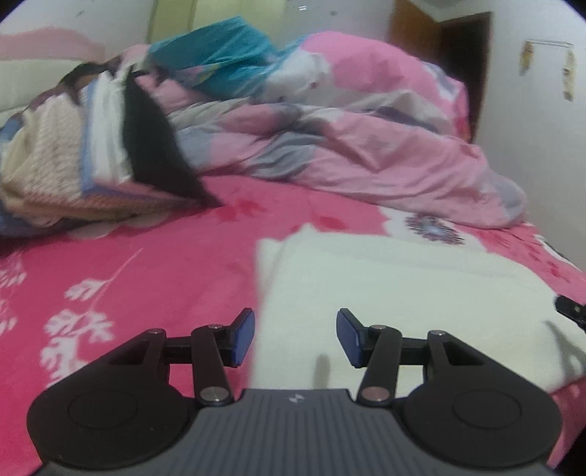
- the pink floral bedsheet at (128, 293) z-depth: 23.2 cm
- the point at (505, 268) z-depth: 34.2 cm
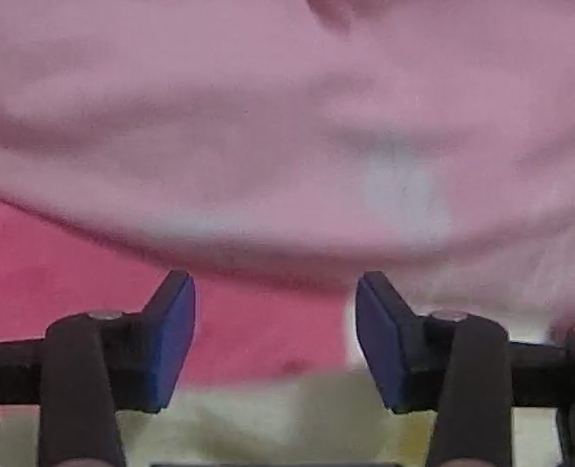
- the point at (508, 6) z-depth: 26.0 cm
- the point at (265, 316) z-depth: 20.3 cm
